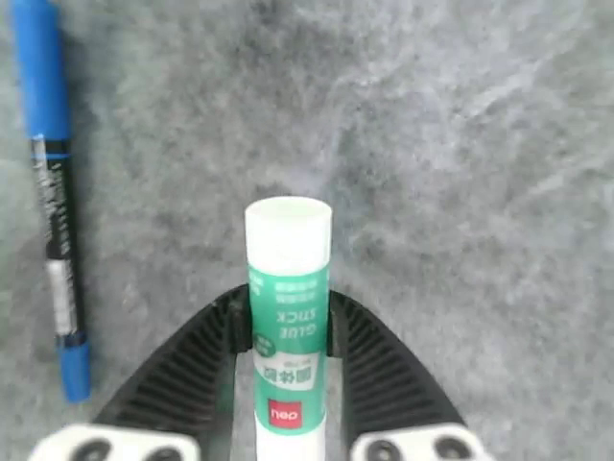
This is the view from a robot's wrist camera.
Please give distance of the glue stick near 289,254 from the point at 504,34.
(1) 4 inches (2) 2 inches
Answer:
1
the point at 526,92 further from lens than the glue stick near 289,254
(1) No (2) Yes
Answer:
2
Does the camera see the point at 241,415 from a shorter distance than the point at 504,34?
(1) No (2) Yes
Answer:
1
What distance separates the point at 263,81 from the camera?
(1) 5 inches (2) 11 inches
Answer:
1
Is the point at 303,398 in front of the point at 401,225, as seen from the camera?
(1) No (2) Yes
Answer:
2
depth from camera for the point at 573,372
(1) 7 inches (2) 4 inches
Answer:
1
